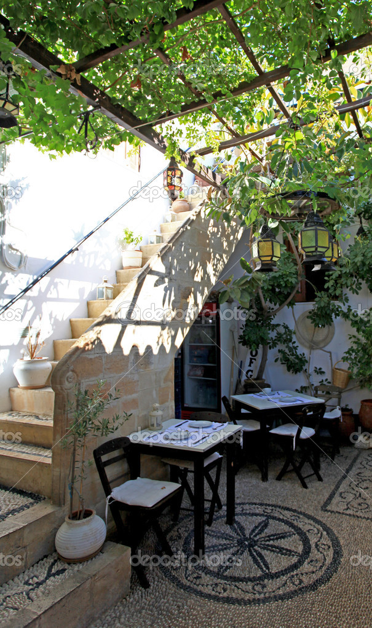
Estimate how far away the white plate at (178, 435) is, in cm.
310.9
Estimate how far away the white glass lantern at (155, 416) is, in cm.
333.2
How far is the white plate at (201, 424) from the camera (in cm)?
349.2
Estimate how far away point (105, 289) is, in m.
4.613
